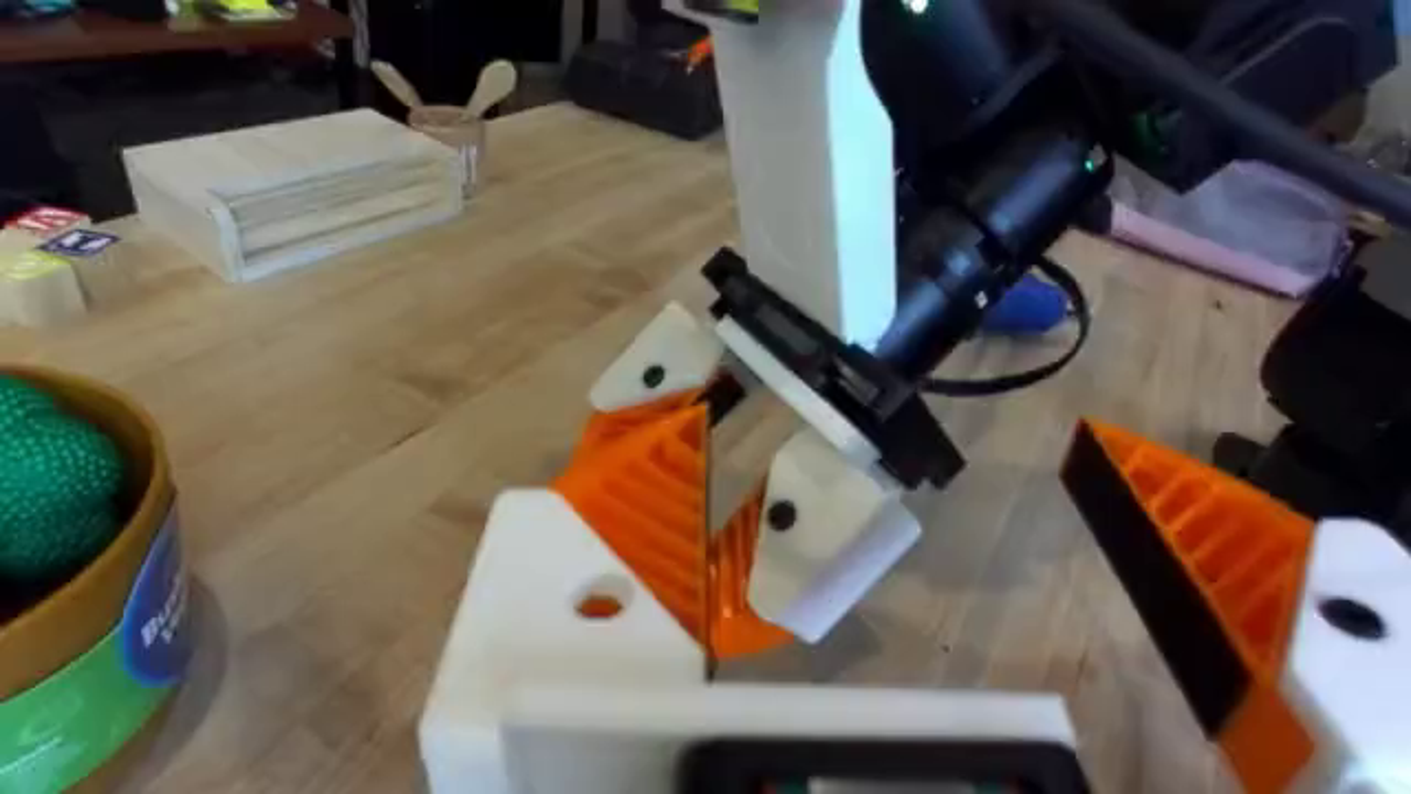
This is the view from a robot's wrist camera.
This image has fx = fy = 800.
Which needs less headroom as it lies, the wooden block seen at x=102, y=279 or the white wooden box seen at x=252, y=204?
The wooden block
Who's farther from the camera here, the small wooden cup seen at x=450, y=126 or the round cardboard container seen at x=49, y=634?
The small wooden cup
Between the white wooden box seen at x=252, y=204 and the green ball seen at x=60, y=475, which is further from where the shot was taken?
The white wooden box
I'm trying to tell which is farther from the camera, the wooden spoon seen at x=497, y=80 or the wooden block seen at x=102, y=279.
The wooden spoon
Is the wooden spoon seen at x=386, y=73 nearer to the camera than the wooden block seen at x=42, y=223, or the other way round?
The wooden block
